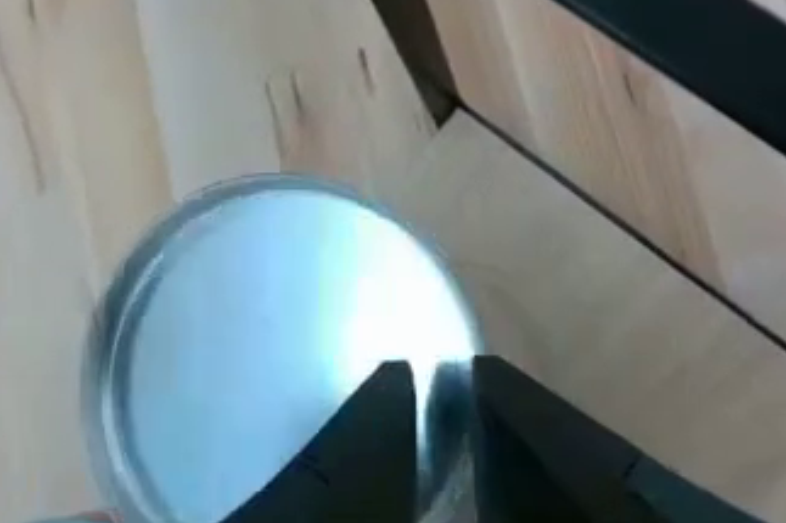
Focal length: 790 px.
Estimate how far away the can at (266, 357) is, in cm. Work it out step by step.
Physical span: about 6.6 cm
Endpoints: (89, 370), (480, 343)
Span in the image = sqrt((480 - 89)^2 + (370 - 343)^2) = 392 px
Depth = focal length * physical span / span in the image = 790 * 6.6 / 392 = 13.3 cm
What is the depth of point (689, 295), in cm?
20.6
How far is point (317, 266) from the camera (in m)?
0.13
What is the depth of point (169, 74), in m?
0.30
